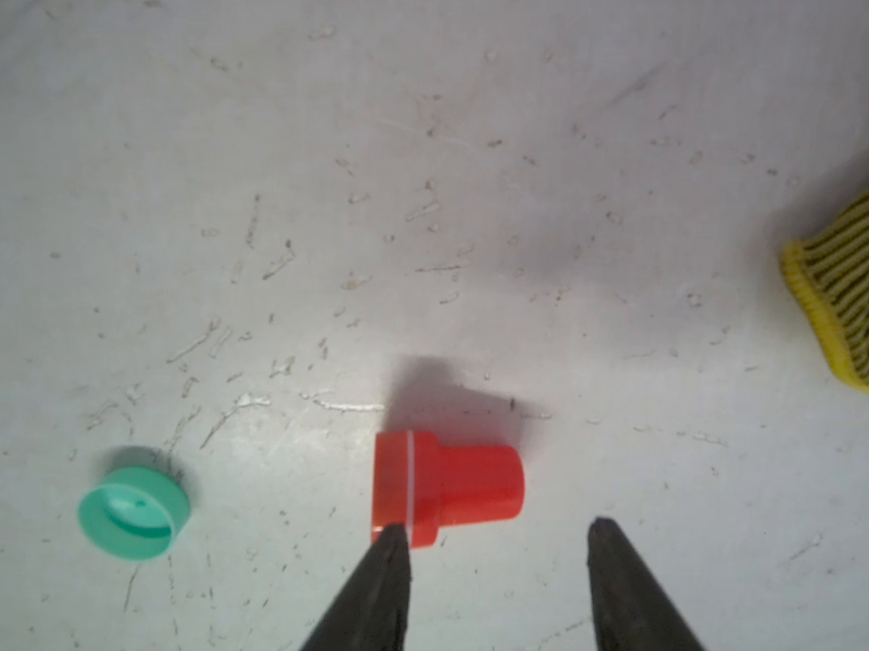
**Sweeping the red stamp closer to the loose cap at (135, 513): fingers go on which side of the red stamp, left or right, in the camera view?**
Right

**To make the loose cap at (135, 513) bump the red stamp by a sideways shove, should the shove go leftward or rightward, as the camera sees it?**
Rightward

